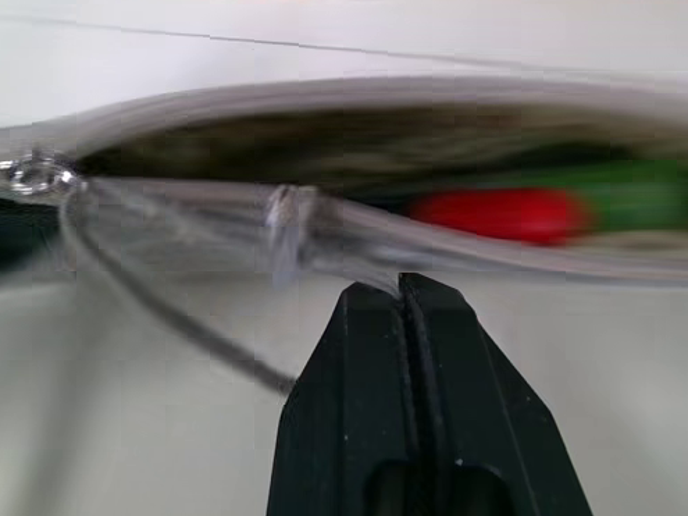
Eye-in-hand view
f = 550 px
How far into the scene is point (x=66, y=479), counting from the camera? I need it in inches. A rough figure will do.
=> 6 inches
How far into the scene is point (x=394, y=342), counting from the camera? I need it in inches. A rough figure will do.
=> 3 inches
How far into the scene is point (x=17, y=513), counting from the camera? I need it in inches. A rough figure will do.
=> 6 inches
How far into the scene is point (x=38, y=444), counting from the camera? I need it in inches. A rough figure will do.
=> 6 inches
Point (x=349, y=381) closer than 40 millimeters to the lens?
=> No
